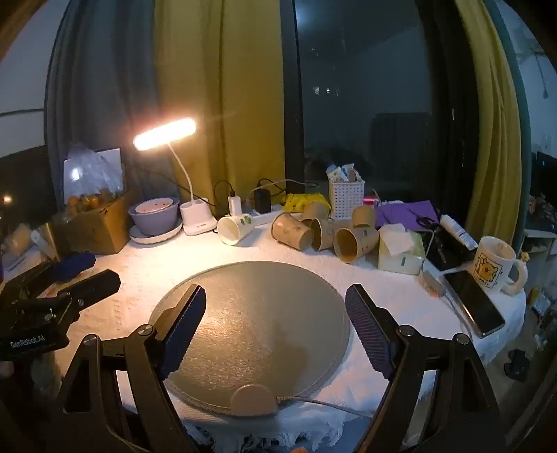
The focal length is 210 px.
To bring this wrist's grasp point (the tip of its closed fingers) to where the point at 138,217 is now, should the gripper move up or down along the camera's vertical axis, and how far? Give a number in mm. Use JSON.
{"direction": "up", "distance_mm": 64}

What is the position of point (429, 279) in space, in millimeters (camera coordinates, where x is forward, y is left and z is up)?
(304, -275, -93)

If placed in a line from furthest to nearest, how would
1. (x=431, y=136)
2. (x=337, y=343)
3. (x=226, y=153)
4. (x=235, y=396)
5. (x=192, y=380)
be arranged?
(x=431, y=136), (x=226, y=153), (x=337, y=343), (x=192, y=380), (x=235, y=396)

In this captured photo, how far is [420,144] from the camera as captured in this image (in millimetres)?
820

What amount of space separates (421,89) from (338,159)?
640 millimetres

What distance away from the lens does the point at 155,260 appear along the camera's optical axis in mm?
454

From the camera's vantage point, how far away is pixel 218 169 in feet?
2.028

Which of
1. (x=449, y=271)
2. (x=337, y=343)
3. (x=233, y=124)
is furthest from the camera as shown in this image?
(x=233, y=124)

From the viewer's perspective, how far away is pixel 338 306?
31.1 cm

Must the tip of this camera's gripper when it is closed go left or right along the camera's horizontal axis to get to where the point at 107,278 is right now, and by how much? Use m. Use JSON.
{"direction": "left", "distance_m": 0.117}

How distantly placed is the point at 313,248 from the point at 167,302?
33.3 cm

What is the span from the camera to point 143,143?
15.80 inches

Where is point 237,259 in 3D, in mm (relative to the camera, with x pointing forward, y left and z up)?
(464, 85, -70)

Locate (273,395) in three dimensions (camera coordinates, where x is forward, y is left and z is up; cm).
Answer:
(17.7, 0.3, -17.9)

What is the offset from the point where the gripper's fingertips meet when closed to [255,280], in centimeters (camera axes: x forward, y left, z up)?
(25.9, 4.1, -6.1)

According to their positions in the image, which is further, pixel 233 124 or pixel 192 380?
pixel 233 124

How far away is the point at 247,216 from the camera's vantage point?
0.560 m

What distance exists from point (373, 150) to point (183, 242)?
2.542ft

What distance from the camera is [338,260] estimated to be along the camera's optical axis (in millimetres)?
433

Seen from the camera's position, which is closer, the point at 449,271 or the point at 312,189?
the point at 449,271

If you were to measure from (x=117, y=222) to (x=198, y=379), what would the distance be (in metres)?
0.490

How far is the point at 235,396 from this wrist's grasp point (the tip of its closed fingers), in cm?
15.9

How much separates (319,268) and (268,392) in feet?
0.888

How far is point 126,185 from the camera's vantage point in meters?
0.570

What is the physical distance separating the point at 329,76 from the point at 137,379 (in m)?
0.834

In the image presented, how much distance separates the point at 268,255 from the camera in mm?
474
